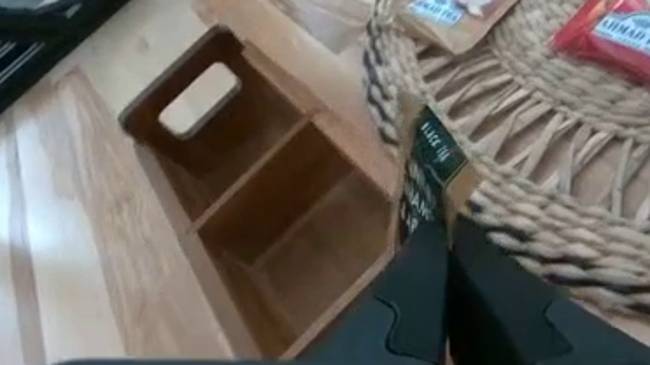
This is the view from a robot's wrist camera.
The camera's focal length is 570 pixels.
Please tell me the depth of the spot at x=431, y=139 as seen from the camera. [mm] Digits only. 114
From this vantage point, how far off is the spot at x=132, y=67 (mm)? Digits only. 452
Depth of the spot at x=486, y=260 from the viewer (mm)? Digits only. 86
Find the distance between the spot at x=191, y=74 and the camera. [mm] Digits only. 277
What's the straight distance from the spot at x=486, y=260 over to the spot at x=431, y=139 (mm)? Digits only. 35
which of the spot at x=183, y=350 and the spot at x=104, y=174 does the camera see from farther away spot at x=104, y=174
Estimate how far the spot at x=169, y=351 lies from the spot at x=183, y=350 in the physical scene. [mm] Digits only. 9
